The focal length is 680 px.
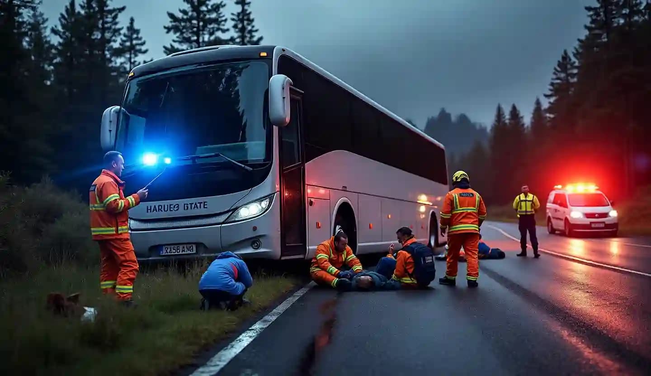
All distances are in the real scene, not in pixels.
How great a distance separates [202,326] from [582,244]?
1878cm

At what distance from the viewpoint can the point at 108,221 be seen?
24.7 feet

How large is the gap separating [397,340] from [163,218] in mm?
5341

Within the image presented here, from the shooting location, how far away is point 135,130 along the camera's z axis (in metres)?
10.5

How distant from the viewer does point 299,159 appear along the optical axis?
36.1 ft

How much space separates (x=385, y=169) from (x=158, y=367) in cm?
1210

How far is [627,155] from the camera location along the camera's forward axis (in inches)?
1966

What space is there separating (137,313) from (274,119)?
12.8 feet

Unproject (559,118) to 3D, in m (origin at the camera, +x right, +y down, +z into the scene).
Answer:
(23.80, -7.06, 68.94)

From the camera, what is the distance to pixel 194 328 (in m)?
6.07

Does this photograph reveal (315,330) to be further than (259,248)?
No

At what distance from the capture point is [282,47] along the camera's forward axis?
35.3 ft

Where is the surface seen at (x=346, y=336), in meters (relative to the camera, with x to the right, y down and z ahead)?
(0.20, 1.38, 6.32)

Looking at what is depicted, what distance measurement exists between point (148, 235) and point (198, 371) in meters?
5.82

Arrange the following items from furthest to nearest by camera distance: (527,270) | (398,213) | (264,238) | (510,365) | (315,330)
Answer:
(398,213) → (527,270) → (264,238) → (315,330) → (510,365)

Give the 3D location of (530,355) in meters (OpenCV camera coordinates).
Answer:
(1.59, 1.30, 5.27)

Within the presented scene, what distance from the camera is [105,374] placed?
14.5ft

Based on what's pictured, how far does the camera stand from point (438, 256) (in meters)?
17.5

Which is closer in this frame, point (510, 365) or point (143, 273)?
point (510, 365)

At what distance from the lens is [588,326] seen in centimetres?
652

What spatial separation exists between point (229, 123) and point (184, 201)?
1.35 metres

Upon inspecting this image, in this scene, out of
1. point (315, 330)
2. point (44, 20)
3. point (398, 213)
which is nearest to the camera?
point (315, 330)

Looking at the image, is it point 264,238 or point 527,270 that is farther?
point 527,270
